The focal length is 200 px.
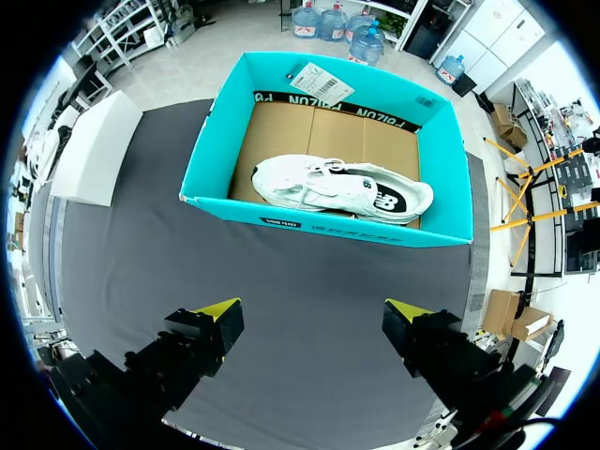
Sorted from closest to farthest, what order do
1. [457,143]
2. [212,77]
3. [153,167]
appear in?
[457,143] < [153,167] < [212,77]

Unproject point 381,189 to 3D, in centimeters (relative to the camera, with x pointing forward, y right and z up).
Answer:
(32.6, 11.7, 7.1)

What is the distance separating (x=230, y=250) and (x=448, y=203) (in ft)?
1.328

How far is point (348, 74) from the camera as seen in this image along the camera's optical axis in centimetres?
27.0

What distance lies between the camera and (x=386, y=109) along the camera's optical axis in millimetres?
342

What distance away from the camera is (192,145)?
1.168 ft

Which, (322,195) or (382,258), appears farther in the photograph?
(382,258)

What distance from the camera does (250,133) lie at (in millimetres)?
362

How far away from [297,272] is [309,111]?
1.123 ft

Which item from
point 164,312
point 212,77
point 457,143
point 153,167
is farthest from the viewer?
point 212,77

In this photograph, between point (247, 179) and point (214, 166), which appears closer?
point (214, 166)

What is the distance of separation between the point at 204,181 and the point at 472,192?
2.021 ft

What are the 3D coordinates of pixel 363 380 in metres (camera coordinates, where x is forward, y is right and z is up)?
(0.335, 0.109, -0.331)

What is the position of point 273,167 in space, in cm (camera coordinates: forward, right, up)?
(29.9, -6.5, 10.1)

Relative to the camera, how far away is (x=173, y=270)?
0.325 m

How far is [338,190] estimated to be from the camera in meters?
0.271

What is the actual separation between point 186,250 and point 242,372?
0.279 m

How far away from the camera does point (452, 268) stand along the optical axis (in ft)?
1.247

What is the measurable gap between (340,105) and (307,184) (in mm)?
235

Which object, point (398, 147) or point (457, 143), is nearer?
point (457, 143)

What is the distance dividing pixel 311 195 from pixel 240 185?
0.158m

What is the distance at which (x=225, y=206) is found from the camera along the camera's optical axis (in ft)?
0.714

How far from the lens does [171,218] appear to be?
1.100ft
